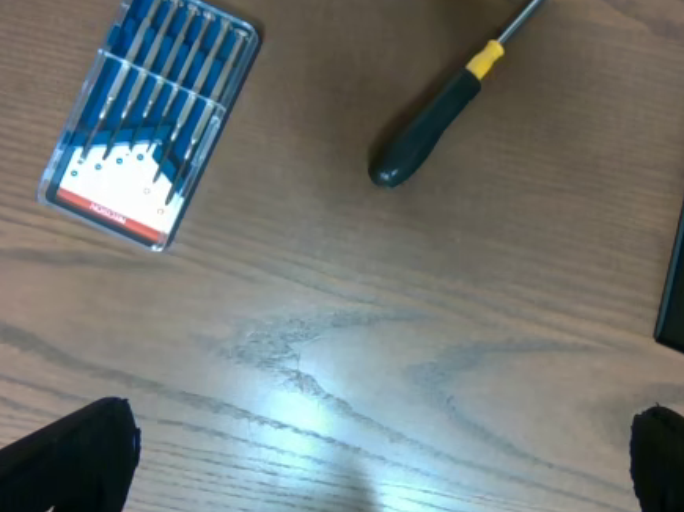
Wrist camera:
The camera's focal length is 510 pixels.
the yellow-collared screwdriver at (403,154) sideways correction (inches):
0.3 to the right
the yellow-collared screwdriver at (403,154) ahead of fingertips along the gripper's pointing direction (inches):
7.5
